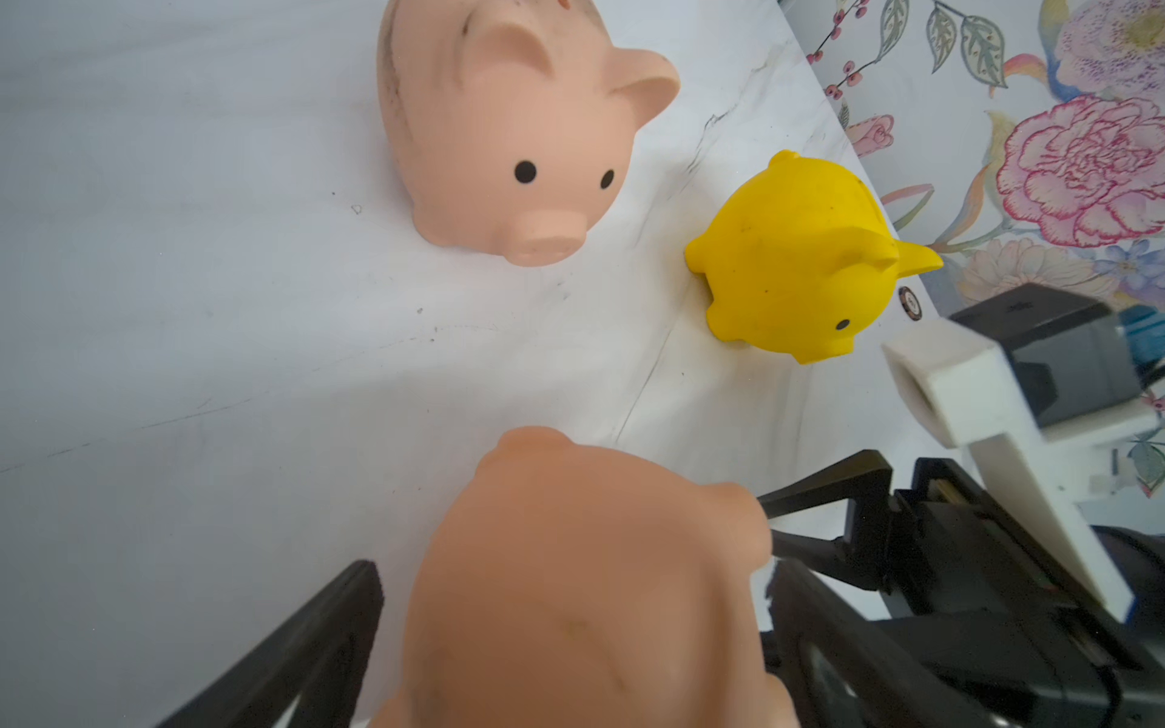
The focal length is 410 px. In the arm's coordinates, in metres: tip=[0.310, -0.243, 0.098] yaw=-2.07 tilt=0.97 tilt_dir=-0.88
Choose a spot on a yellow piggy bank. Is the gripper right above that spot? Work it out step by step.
Yellow piggy bank: at (798, 253)
Going straight down, the gripper lands at: (475, 566)
Error right in the image ≈ 0.141 m
Error up in the image ≈ 0.142 m
Image right, in the arm's axes = (cos(yaw), sin(yaw)) = (cos(-2.07), sin(-2.07)) = (-0.479, -0.878)
Image up, in the arm's axes = (-sin(yaw), cos(yaw)) = (0.878, -0.479)
Move = error right × image right + error up × image up = 0.141 × (-0.479, -0.878) + 0.142 × (0.878, -0.479) = (0.057, -0.192) m
Goal = tip + move = (0.310, -0.243) + (0.057, -0.192) = (0.367, -0.435) m
Length of the move = √(0.057² + (-0.192)²) = 0.200 m
Lined up (within 0.02 m)? 0.200 ≥ 0.02, so no
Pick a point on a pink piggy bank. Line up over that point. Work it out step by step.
Pink piggy bank: at (516, 104)
Going straight down, the gripper lands at: (475, 566)
Error right in the image ≈ -0.025 m, after correcting for the viewing angle (in raw pixels, the point is right of the landing spot)
Error up in the image ≈ 0.129 m
Image right, in the arm's axes = (cos(yaw), sin(yaw)) = (cos(-2.07), sin(-2.07)) = (-0.479, -0.878)
Image up, in the arm's axes = (-sin(yaw), cos(yaw)) = (0.878, -0.479)
Move = error right × image right + error up × image up = -0.025 × (-0.479, -0.878) + 0.129 × (0.878, -0.479) = (0.125, -0.040) m
Goal = tip + move = (0.310, -0.243) + (0.125, -0.040) = (0.435, -0.283) m
Length of the move = √(0.125² + (-0.040)²) = 0.131 m
Lined up before moving (within 0.02 m)? 0.131 ≥ 0.02, so no
